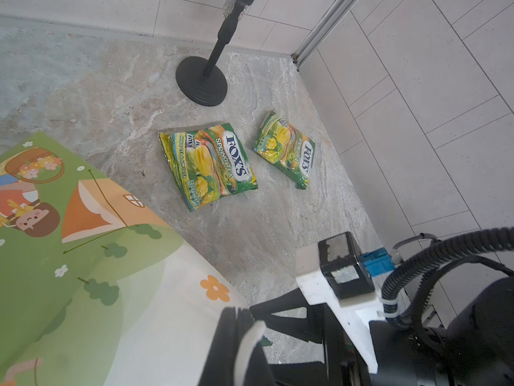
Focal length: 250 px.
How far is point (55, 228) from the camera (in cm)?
19.5
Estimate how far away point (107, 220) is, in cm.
20.2
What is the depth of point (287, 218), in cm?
49.1
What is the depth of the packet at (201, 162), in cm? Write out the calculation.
Real span: about 13.9 cm
Edges: (172, 173), (241, 149)
Span in the image = sqrt((241 - 172)^2 + (173 - 149)^2) = 73 px
Depth = focal length * real span / span in the image = 250 * 13.9 / 73 = 47.6 cm
